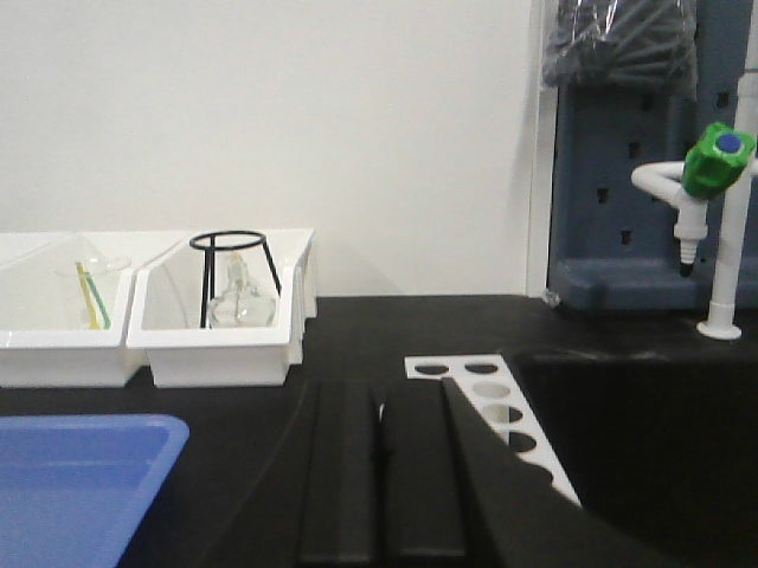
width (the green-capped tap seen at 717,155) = 1.6 inches
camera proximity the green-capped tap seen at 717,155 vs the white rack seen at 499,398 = the white rack
